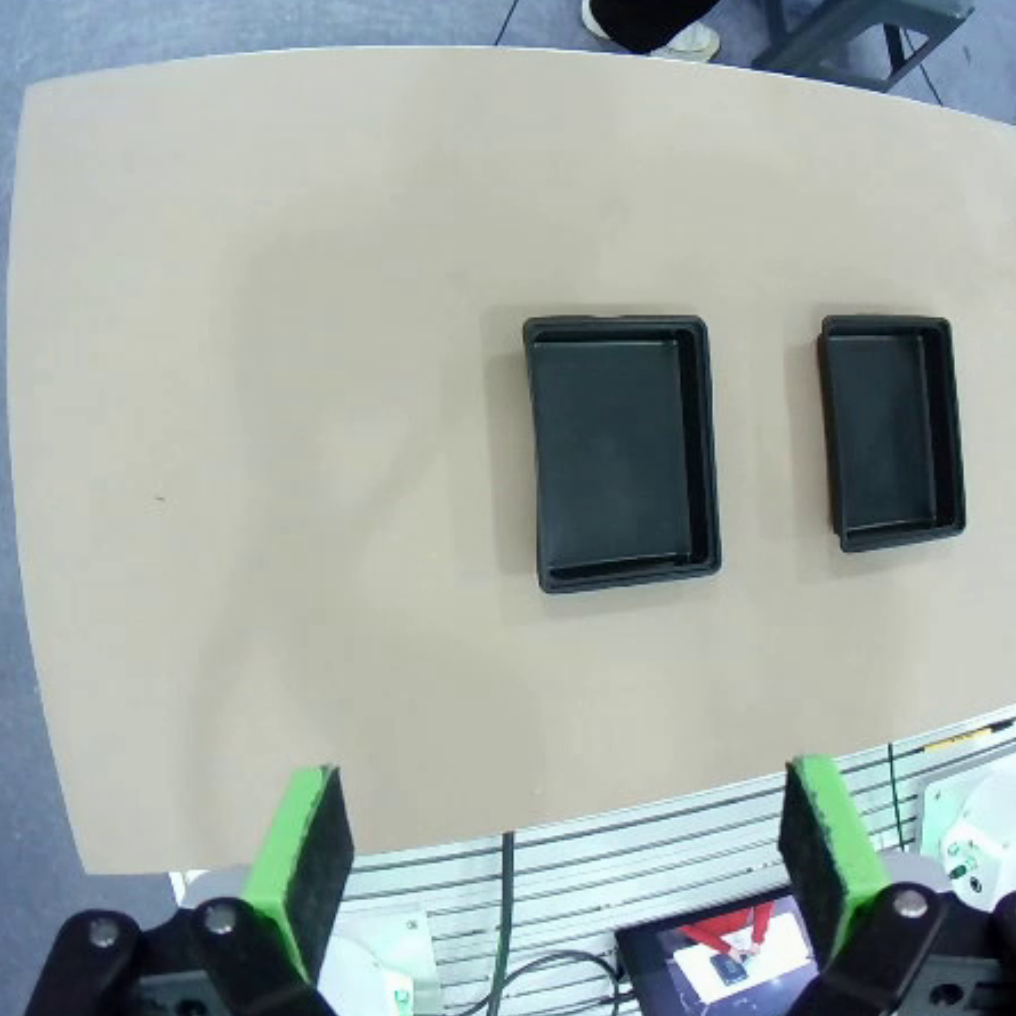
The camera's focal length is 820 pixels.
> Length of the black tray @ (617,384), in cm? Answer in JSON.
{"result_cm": 19}
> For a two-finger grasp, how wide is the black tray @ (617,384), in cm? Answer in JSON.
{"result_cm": 13}
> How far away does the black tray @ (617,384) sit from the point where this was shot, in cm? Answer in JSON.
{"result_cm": 60}
